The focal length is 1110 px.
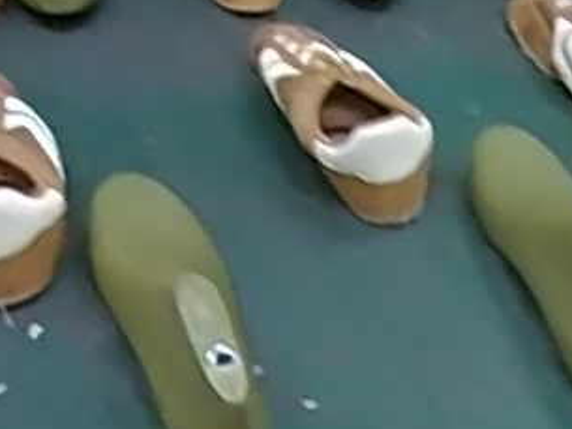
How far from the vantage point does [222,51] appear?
3.136 feet

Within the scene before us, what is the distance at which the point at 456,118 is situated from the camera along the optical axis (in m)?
0.932

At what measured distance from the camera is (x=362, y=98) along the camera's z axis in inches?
33.15

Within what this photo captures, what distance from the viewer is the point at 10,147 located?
0.771 metres

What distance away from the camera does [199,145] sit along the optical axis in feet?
2.835

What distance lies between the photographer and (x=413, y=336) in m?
0.752

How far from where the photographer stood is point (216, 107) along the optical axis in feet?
2.937

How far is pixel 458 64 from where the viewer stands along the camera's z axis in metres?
0.997

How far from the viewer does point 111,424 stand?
2.186ft

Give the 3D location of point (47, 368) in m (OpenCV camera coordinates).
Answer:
(-0.149, 0.097, 0.697)

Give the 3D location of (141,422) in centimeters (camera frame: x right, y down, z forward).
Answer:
(-8.7, 12.6, 66.9)
